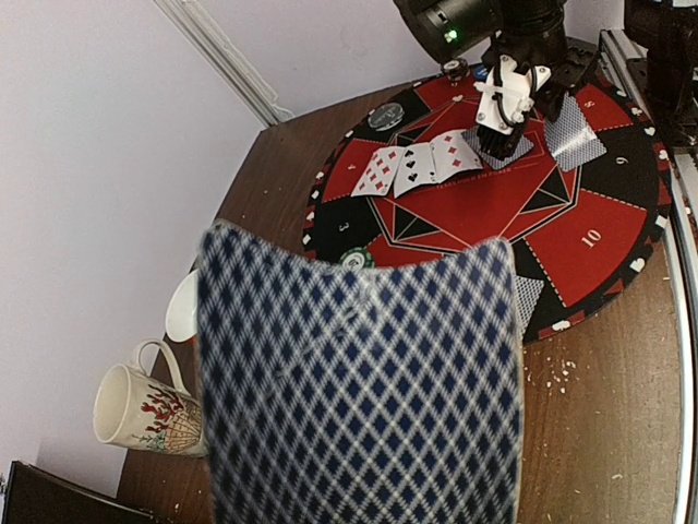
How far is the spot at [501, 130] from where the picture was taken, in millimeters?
Approximately 284 millimeters.
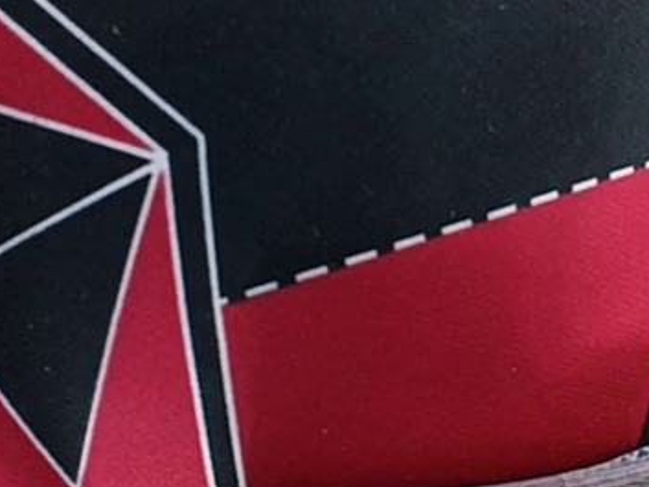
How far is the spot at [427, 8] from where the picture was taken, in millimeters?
Approximately 82 millimeters.
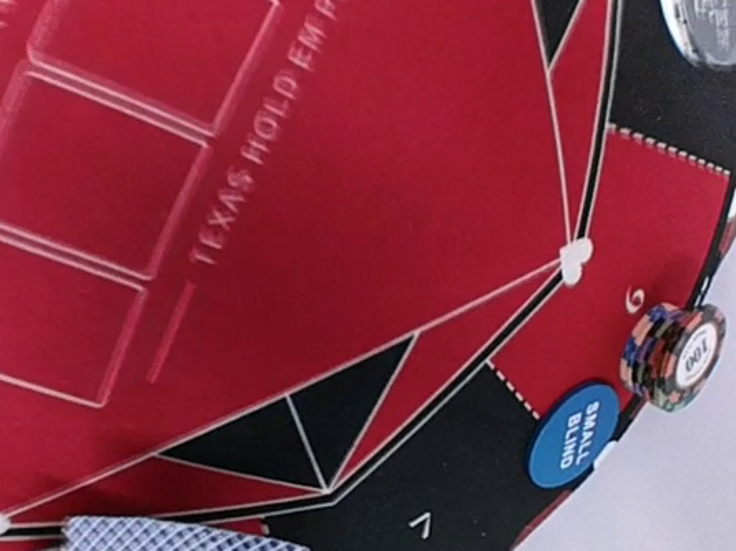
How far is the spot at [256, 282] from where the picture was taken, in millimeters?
Approximately 138 millimeters.
